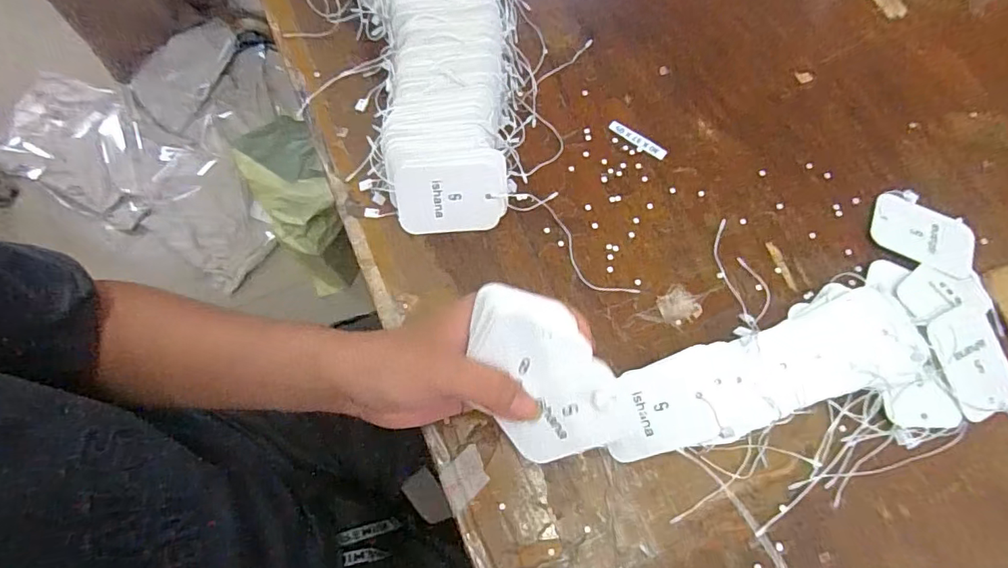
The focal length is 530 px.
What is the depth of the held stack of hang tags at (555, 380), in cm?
26.9
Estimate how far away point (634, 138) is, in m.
0.399
